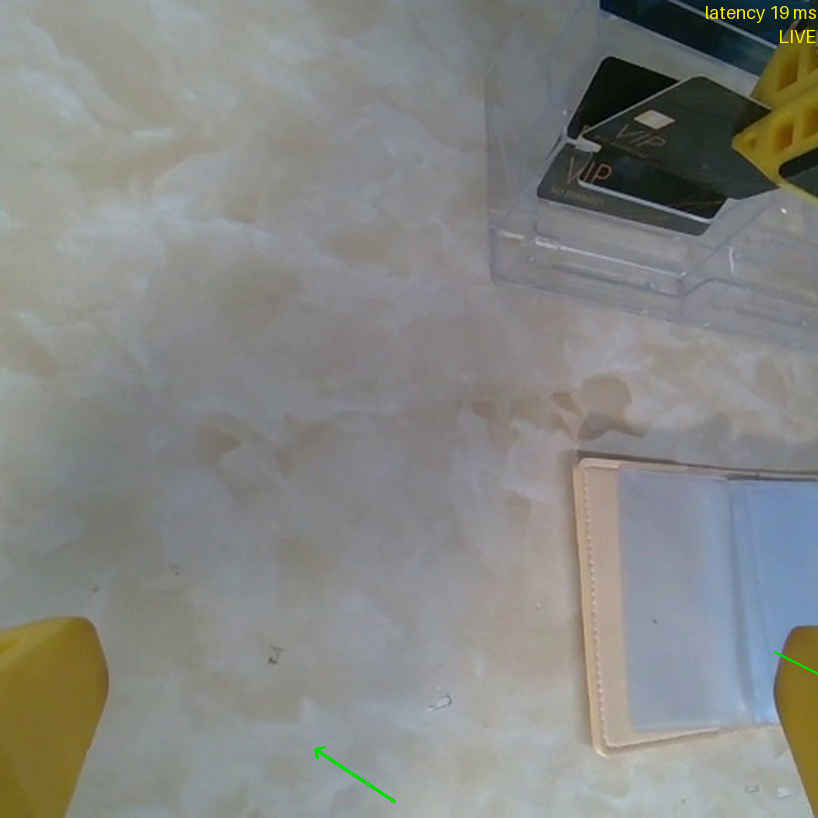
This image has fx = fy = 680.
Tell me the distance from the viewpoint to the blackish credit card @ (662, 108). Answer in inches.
8.7 inches
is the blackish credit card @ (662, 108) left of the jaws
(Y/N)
N
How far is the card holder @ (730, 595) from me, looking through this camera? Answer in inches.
10.7 inches
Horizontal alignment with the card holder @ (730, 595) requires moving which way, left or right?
Right
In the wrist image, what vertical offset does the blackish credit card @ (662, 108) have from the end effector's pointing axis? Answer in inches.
Up: 2.5 inches
